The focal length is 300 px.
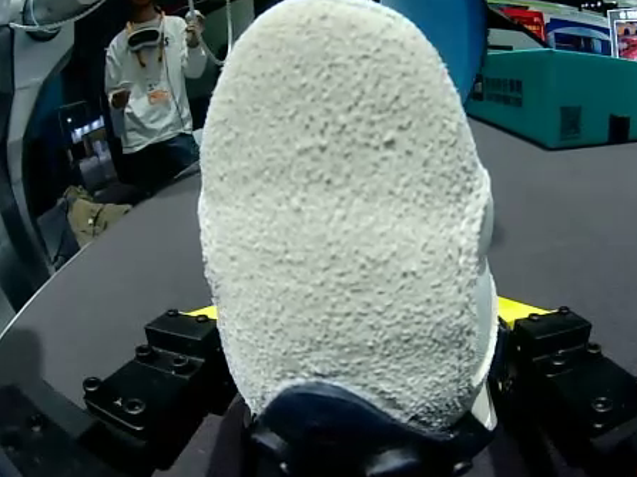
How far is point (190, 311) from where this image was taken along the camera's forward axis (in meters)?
0.183

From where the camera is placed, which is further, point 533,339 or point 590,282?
point 590,282

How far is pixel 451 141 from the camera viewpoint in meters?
0.048

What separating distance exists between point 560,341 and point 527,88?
42.8 centimetres

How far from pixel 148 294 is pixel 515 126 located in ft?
1.732

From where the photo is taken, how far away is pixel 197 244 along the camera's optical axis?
0.873 ft

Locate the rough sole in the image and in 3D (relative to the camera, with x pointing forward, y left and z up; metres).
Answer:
[347, 218], at (0.053, -0.005, 0.003)

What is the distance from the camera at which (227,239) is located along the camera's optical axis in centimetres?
6.1

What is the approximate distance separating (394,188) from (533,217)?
20.5 centimetres

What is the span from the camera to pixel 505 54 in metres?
0.351

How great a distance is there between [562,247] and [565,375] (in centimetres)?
14.8

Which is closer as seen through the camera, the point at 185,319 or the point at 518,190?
the point at 185,319

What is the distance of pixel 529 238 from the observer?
0.171 m

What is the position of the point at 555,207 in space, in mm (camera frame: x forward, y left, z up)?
(193, -194, 19)

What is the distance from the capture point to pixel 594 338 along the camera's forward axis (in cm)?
9.1

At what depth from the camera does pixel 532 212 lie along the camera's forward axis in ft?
0.641

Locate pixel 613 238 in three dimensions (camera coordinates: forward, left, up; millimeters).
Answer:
(136, -202, -11)

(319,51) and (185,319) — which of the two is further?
(185,319)
